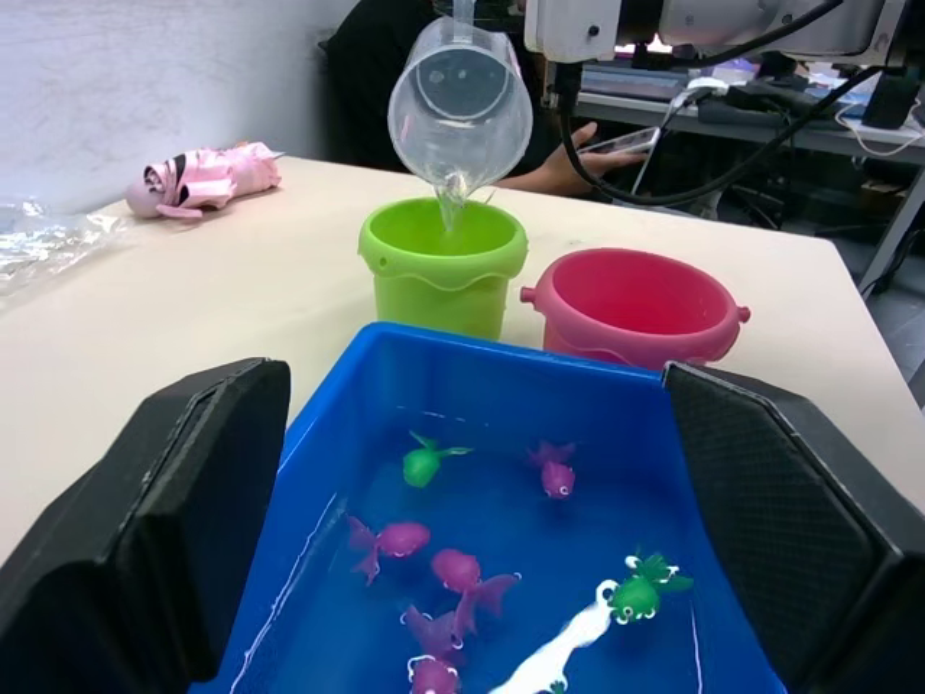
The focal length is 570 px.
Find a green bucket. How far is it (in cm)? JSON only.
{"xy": [441, 281], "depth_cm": 33.6}
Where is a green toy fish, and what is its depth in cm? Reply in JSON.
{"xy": [633, 600], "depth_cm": 22.0}
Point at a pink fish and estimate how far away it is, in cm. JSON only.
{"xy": [557, 477], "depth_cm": 27.5}
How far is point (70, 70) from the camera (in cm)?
56.9
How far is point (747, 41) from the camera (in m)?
0.260
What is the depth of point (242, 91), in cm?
77.8
